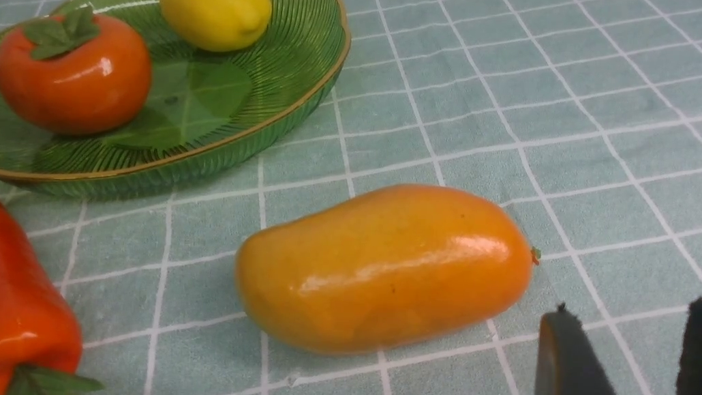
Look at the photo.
Operator: Camera distance of the spot at pixel (421, 40)?
Robot: 44.5 cm.
Operator: How far off is the spot at pixel (294, 370) from whoever took this picture?
Robot: 25.1 cm.
Operator: Hey, which is nearer the camera, the spot at pixel (480, 383) or the spot at pixel (101, 18)?
Robot: The spot at pixel (480, 383).
Operator: From the spot at pixel (203, 188), how far is the spot at pixel (294, 370)?
Robot: 13.7 cm.
Operator: Give me the range from the camera to the spot at pixel (272, 154).
Robot: 36.5 cm.
Operator: the depth at the spot at pixel (203, 188)?
Robot: 35.0 cm.
